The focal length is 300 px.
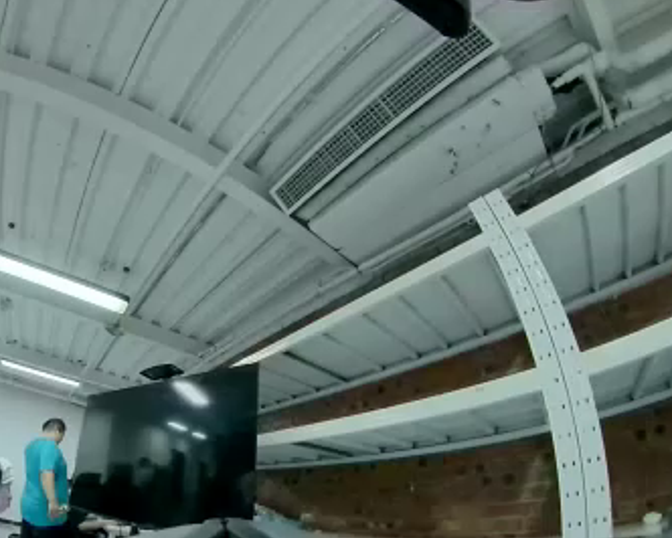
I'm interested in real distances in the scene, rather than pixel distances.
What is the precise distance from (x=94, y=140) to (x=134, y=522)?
2046 millimetres

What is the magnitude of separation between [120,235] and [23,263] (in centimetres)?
73.6

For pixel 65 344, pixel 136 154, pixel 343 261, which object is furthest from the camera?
pixel 65 344

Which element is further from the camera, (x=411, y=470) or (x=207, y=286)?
(x=207, y=286)

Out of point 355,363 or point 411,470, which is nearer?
point 411,470

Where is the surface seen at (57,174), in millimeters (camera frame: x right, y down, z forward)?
(-1616, -744, 1445)

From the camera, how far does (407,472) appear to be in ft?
4.20

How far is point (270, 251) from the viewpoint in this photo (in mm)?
2296

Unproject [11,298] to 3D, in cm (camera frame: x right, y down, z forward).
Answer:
(-326.6, 3.0, 202.7)

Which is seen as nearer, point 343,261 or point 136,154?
point 136,154

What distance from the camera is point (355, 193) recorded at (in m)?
1.64

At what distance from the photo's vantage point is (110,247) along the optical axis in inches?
77.21

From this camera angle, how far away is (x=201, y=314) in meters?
2.79

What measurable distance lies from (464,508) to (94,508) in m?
1.76

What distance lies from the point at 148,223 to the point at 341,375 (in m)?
1.63

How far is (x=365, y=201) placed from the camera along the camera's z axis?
168.9cm

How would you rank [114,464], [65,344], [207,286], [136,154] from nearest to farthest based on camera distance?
[114,464] → [136,154] → [207,286] → [65,344]

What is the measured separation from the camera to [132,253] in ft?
6.73

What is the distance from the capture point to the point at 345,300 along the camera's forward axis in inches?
82.93

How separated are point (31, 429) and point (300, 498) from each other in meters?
4.73

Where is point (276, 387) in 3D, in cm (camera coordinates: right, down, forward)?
(-32.8, 69.6, 171.7)

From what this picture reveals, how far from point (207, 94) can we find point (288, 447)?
1.75 metres

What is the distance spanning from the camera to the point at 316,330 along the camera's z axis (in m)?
1.23
